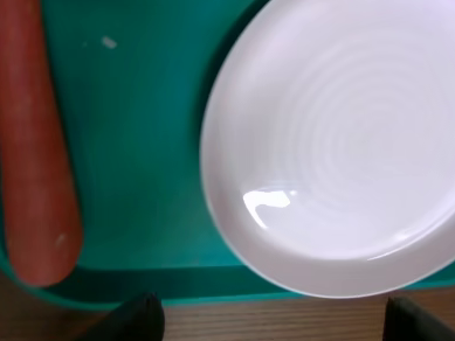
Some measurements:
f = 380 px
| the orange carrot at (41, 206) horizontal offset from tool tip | 9.9 centimeters left. |
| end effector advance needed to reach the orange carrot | 6.9 centimeters. |
